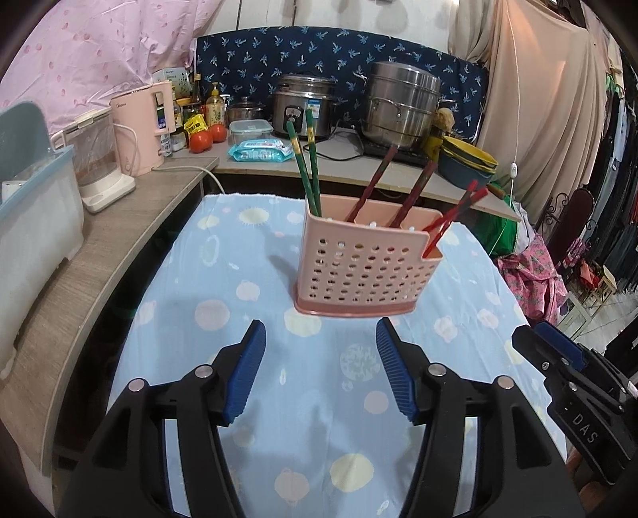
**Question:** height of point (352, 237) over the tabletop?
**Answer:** 12.7 centimeters

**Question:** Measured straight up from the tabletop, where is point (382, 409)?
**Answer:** 0.0 centimeters

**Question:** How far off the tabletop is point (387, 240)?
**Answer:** 12.8 centimeters

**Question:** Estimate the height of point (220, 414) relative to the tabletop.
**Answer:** 20.3 centimeters

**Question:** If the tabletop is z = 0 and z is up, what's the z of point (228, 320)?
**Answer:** 0.0 centimeters

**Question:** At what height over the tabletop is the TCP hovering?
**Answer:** 16.5 centimeters

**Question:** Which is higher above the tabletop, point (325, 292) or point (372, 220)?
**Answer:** point (372, 220)

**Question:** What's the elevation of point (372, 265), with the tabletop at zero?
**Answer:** 9.2 centimeters

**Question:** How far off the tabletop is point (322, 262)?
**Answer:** 8.7 centimeters

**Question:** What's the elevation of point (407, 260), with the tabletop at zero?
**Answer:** 10.1 centimeters

